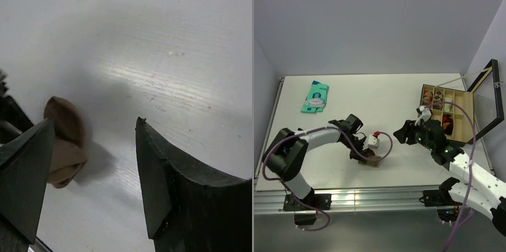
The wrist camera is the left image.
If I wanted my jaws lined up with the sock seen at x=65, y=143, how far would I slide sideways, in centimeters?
left: 3.9 centimeters
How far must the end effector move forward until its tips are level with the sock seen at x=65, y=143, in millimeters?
73 millimeters
